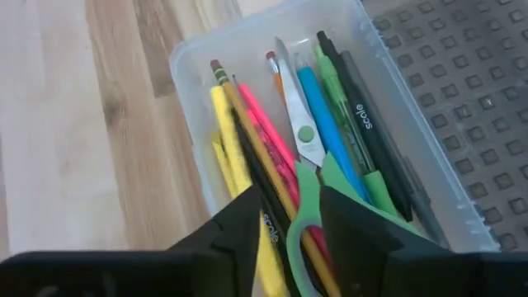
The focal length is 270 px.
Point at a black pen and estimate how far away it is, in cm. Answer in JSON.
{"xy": [398, 186], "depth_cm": 16.9}
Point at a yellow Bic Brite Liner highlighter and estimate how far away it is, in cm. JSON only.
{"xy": [268, 261], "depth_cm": 16.4}
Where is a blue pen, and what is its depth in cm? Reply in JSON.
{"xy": [325, 122], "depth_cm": 18.0}
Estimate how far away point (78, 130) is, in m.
0.21
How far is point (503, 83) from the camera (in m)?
0.19
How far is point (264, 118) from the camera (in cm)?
19.1
